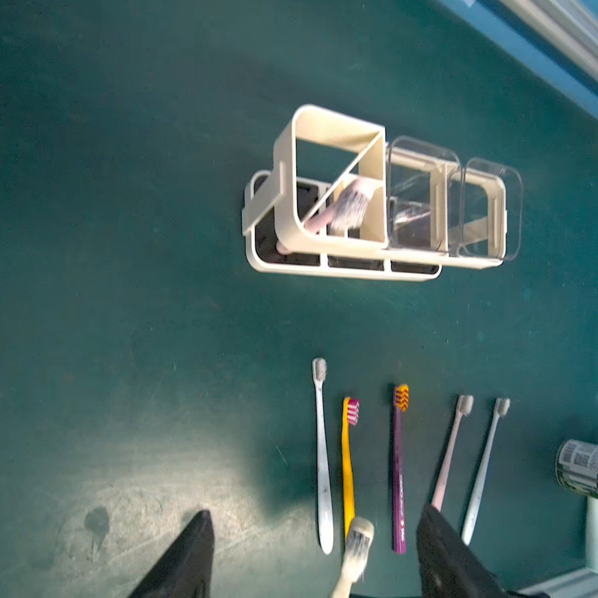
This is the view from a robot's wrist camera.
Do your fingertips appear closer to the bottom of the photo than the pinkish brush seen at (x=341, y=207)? Yes.
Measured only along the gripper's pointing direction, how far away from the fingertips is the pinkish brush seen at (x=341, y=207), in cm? Around 16.9 cm.
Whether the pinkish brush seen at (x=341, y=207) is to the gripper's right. Yes.
